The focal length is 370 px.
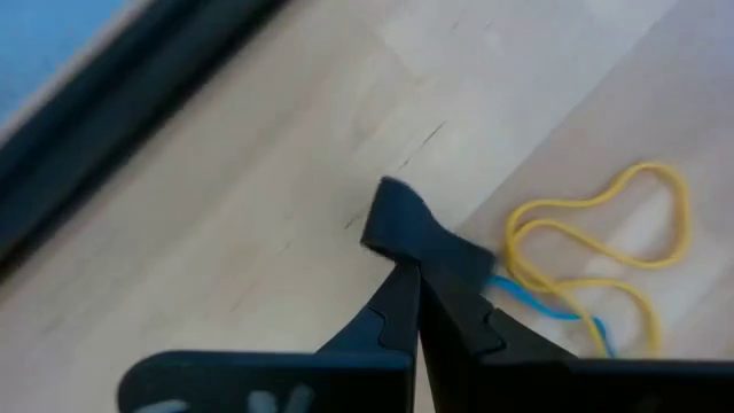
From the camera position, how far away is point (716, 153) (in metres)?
0.14

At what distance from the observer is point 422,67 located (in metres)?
0.13

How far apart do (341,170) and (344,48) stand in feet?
0.14

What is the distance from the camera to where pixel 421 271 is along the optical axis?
0.312 feet

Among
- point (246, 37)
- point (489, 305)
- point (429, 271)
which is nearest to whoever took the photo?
point (489, 305)

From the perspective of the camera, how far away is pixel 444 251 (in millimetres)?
125

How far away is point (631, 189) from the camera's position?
0.465ft

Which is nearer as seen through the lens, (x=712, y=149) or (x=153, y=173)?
(x=153, y=173)

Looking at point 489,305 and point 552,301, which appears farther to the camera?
point 552,301

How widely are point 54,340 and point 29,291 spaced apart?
18 millimetres

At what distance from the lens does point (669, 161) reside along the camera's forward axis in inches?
5.62

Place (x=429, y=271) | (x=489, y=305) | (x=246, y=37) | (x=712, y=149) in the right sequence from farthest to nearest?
(x=712, y=149) → (x=246, y=37) → (x=429, y=271) → (x=489, y=305)

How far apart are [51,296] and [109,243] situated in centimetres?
2.6

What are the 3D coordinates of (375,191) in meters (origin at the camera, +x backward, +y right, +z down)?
(-0.132, 0.002, -0.007)

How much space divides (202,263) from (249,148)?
42mm

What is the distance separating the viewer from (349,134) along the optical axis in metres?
0.13

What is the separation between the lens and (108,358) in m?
0.12

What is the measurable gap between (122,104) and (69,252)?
5.3 cm

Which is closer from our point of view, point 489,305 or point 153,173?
point 489,305

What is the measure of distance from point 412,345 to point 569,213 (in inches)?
4.20

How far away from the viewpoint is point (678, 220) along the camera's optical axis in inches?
5.67

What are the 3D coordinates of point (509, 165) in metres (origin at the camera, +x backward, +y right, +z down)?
(-0.136, 0.051, -0.017)

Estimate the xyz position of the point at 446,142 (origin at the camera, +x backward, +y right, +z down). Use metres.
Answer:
(-0.134, 0.027, -0.024)
